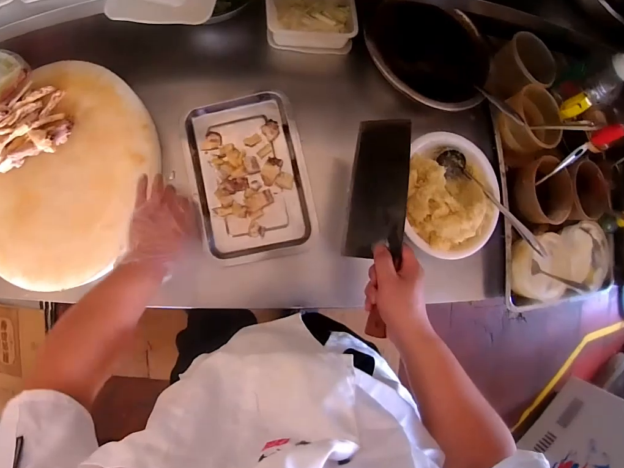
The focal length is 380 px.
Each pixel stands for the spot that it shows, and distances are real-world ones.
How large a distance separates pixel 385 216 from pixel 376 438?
323mm

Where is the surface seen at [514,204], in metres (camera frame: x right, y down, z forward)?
(0.458, -0.065, 0.746)

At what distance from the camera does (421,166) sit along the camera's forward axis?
646 mm

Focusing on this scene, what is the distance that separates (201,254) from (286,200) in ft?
0.641

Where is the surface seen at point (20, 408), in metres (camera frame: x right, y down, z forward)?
(-0.263, 0.171, 0.245)

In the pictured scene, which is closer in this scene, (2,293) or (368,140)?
(368,140)

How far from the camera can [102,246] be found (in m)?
0.586

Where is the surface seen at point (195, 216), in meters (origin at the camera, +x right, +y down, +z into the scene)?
(-0.218, -0.032, 0.679)

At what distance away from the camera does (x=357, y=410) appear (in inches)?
13.16

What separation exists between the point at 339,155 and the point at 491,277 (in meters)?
0.440

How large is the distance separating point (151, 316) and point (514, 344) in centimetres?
186.4

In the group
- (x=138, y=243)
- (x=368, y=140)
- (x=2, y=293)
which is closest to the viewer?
(x=138, y=243)

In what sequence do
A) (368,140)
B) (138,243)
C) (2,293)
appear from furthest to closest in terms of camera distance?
1. (2,293)
2. (368,140)
3. (138,243)

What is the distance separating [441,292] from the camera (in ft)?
2.543

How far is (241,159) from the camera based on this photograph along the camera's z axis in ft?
2.176

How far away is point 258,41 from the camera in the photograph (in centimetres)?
72.5

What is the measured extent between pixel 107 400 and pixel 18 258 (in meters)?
1.304

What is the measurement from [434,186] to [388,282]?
239 millimetres

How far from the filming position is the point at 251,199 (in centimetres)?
66.3

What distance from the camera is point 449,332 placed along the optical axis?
163.9 cm

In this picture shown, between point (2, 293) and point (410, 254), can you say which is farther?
point (2, 293)

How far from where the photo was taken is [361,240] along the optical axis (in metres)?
0.570
